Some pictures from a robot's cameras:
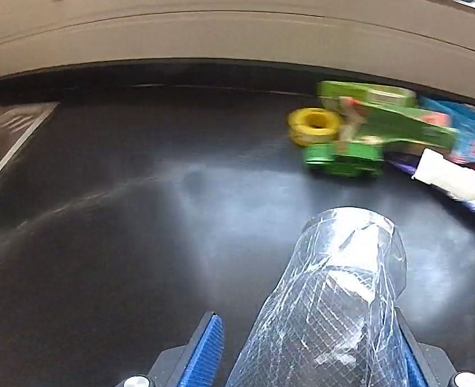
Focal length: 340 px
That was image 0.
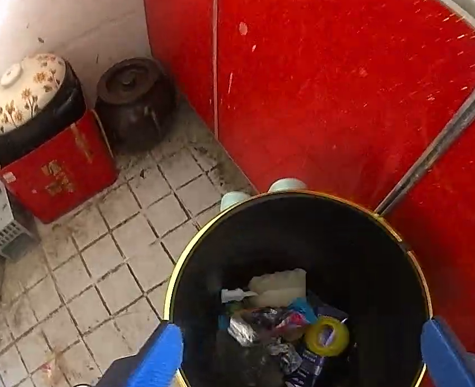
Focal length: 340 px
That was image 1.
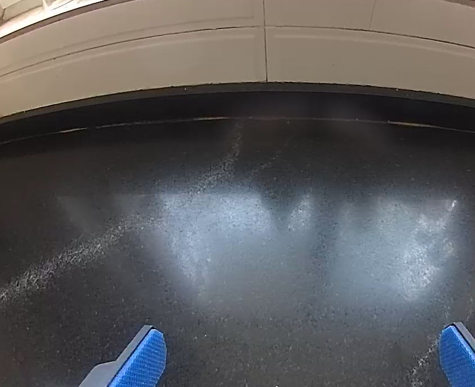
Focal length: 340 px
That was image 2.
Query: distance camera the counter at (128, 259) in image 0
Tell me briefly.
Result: 28.8 centimeters from the camera.
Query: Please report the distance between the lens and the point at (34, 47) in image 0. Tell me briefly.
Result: Estimated at 50.5 centimeters.
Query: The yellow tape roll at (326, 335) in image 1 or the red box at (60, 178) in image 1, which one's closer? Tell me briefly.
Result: The yellow tape roll, I think.
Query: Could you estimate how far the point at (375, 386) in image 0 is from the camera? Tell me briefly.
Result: Somewhere near 7.4 centimeters.
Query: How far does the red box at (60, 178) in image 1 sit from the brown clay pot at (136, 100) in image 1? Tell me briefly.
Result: 25.6 centimeters
